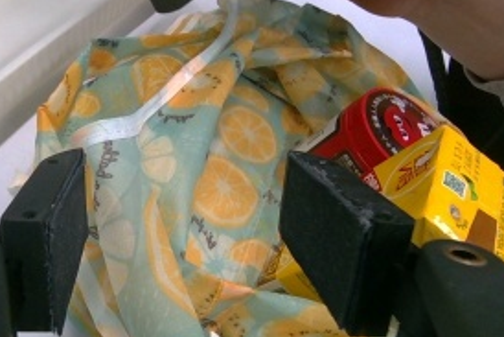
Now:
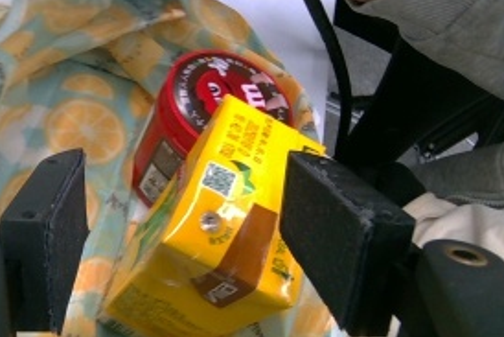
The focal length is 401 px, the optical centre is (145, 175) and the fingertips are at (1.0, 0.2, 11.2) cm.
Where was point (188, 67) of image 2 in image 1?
[376, 98]
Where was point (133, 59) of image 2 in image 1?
[296, 83]
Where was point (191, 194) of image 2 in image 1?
[438, 190]
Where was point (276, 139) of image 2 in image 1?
[484, 166]
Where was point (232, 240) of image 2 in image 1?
[469, 230]
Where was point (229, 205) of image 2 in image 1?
[463, 204]
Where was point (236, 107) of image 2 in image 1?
[455, 136]
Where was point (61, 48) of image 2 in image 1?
[255, 59]
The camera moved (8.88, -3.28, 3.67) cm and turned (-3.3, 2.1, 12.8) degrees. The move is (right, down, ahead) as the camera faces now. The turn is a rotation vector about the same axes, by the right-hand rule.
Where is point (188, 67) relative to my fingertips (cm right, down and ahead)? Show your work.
Match in image 1: (376, 98)
Lens distortion: small
Without the rotation = (376, 98) rotated by (3.3, -2.1, -12.8) degrees = (335, 28)
Parallax in x = 335 - 188 = 147 px
Pixels from centre = 335 - 145 = 190 px
Depth = (focal length × move right - pixels from centre × move ahead) / parallax = (401 × 8.88 - 190 × 3.67) / 147 = (3560.88 - 697.3) / 147 = 2863.58 / 147 = 19.5 cm
Right of the camera = (x - centre x) × depth / focal length = (188 - 145) × 19.5 / 401 = 2.1 cm
Down from the camera = (y - centre y) × depth / focal length = (67 - 175) × 19.5 / 401 = -5.3 cm
Offset = (right, down, depth) - fingertips = (2.1, -5.3, 19.5) - (1.0, 0.2, 11.2) = (1.1, -5.5, 8.3) cm
Between the fingers? no
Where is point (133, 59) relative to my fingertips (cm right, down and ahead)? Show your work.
Match in image 1: (296, 83)
Lens distortion: small
Without the rotation = (296, 83) rotated by (3.3, -2.1, -12.8) degrees = (255, 30)
Parallax in x = 255 - 133 = 122 px
Pixels from centre = 255 - 145 = 110 px
Depth = (focal length × move right - pixels from centre × move ahead) / parallax = (401 × 8.88 - 110 × 3.67) / 122 = (3560.88 - 403.7) / 122 = 3157.18 / 122 = 25.9 cm
Right of the camera = (x - centre x) × depth / focal length = (133 - 145) × 25.9 / 401 = -0.8 cm
Down from the camera = (y - centre y) × depth / focal length = (59 - 175) × 25.9 / 401 = -7.5 cm
Offset = (right, down, depth) - fingertips = (-0.8, -7.5, 25.9) - (1.0, 0.2, 11.2) = (-1.8, -7.7, 14.7) cm
Between the fingers? no
